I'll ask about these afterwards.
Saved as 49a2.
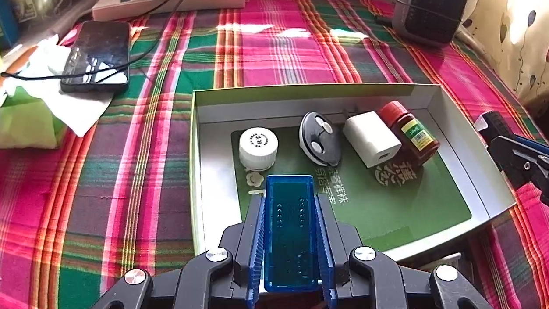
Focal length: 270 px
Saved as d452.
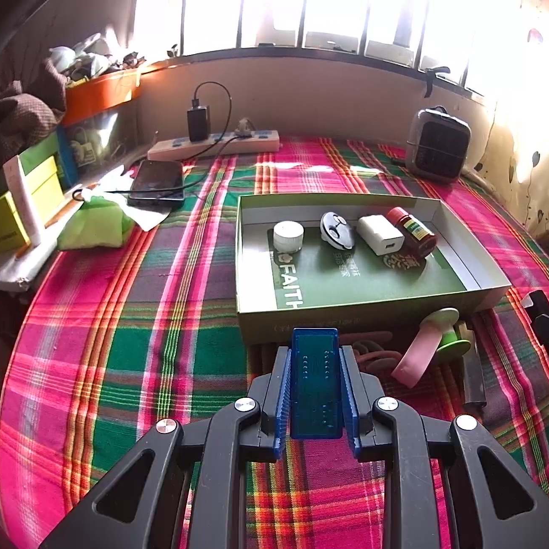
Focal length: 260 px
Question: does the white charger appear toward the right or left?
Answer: right

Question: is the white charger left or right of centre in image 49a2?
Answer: right

